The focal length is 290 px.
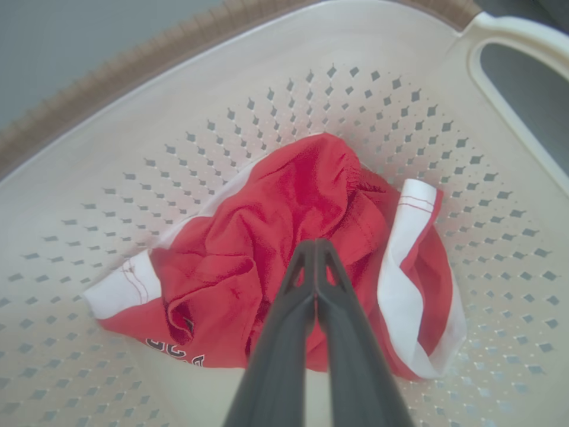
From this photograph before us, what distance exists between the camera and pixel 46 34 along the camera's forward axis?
0.32 m

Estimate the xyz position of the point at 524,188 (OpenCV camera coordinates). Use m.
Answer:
(0.127, -0.014, 0.136)

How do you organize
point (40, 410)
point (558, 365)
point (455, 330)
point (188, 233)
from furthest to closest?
point (188, 233)
point (455, 330)
point (40, 410)
point (558, 365)

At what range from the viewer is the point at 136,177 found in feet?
0.56

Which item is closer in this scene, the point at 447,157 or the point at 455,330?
the point at 447,157

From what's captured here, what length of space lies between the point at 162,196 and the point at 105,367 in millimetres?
127

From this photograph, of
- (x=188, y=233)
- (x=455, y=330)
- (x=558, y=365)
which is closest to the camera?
(x=558, y=365)

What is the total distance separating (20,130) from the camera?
4.41 inches

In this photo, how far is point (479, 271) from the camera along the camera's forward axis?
0.607ft

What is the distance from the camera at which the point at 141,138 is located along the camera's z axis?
15.1 centimetres

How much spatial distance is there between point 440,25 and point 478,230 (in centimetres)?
12.6

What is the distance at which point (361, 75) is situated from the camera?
169 millimetres

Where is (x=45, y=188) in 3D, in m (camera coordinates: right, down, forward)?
(-0.105, -0.011, 0.137)

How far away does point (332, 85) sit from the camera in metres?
0.18

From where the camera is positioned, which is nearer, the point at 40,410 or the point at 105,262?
the point at 40,410

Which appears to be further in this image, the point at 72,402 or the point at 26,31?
the point at 26,31

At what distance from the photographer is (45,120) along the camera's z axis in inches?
4.53

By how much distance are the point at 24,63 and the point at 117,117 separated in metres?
0.28

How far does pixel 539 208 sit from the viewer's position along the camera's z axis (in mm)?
132

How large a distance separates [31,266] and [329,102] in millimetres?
196

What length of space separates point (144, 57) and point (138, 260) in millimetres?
148

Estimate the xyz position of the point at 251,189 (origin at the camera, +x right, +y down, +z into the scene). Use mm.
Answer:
(-22, -16, 206)

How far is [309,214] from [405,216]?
6.5cm
